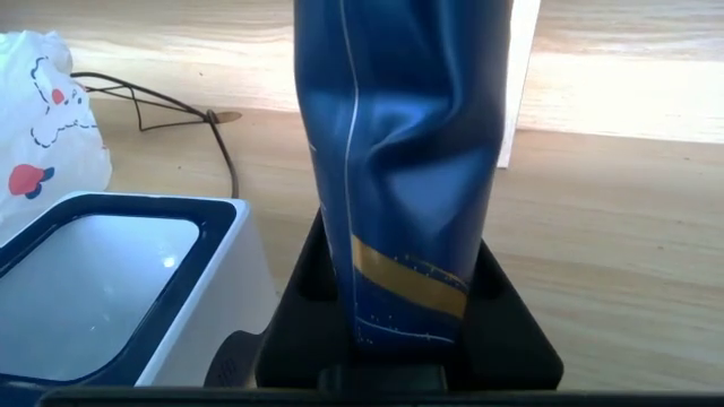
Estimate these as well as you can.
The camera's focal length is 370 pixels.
**Question:** I need to know which of the spot at (243, 18) and the spot at (171, 328) is farther from the camera.
**Answer:** the spot at (243, 18)

**Question:** Say the depth of the spot at (430, 237). Roughly is fine.
**Answer:** 6 centimetres.

**Question:** Is the spot at (108, 169) at a shallower depth than the spot at (156, 344)?
**Answer:** nope

